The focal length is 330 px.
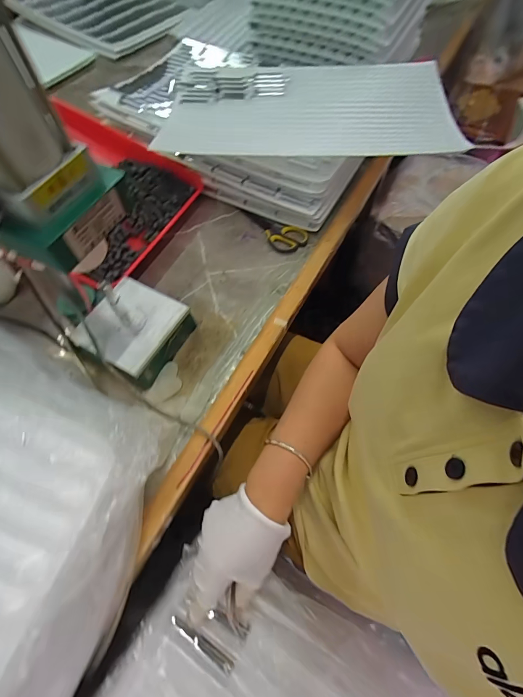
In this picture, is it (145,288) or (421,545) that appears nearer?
(421,545)

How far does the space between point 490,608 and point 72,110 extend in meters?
0.90

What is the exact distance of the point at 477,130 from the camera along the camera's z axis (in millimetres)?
1127

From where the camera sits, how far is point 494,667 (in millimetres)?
173

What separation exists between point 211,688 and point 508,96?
1.77 meters

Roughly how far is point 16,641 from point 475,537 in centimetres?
33.6

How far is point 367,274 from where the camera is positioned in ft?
3.74

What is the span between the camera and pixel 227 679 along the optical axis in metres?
0.36

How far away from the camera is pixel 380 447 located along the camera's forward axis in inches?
10.63

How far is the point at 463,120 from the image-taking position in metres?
1.15

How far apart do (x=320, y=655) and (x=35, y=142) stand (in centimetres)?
55.1

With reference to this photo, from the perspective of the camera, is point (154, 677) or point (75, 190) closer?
point (75, 190)

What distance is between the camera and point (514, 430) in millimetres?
173

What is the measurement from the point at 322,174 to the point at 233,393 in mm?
393

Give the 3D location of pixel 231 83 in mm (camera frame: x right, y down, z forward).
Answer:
(-58, -515, 649)

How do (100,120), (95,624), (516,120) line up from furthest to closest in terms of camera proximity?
(516,120) > (100,120) > (95,624)

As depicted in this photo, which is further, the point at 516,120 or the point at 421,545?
the point at 516,120

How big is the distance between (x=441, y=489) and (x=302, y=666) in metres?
0.32

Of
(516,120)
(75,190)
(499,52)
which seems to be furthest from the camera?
(499,52)

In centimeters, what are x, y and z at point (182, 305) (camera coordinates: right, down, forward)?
(-11.2, -6.1, 47.5)

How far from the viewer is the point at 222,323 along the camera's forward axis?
52.6cm

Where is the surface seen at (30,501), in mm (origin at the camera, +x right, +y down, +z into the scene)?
(-215, 143, 310)

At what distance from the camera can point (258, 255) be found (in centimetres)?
58.6
